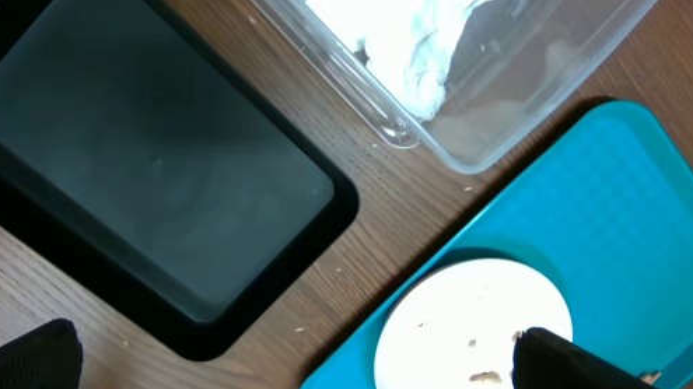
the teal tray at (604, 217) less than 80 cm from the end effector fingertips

Yes.

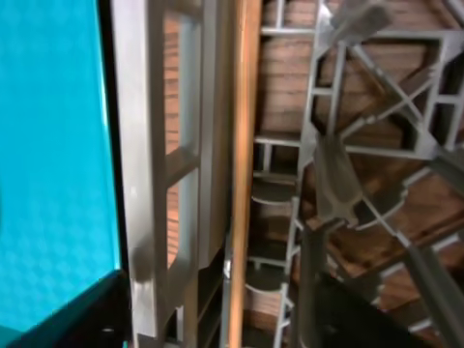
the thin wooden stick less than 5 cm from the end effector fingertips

No.

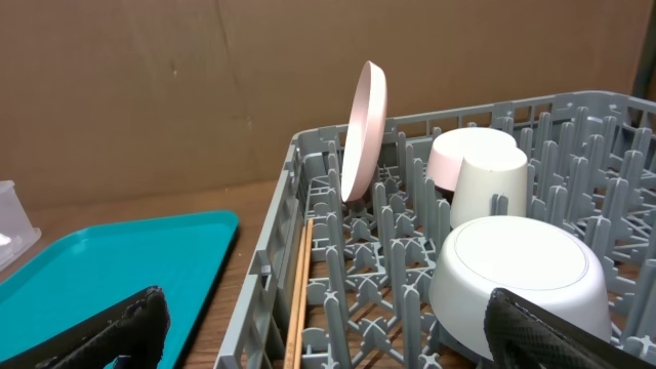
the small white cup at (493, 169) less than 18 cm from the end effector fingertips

No.

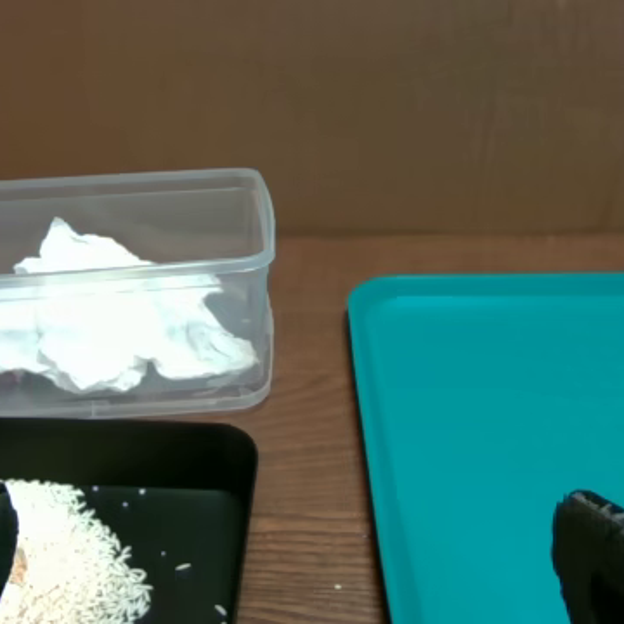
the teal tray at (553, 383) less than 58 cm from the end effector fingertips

Yes.

